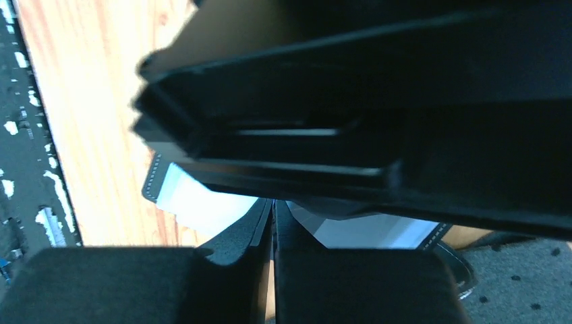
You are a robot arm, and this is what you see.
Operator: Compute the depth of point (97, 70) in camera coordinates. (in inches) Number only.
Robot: 5.8
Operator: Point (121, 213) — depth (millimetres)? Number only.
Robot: 181
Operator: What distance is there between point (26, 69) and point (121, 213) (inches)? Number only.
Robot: 3.6
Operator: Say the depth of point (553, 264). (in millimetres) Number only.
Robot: 135
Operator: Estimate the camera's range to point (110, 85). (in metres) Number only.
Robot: 0.149
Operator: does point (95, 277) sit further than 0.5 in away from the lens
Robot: yes
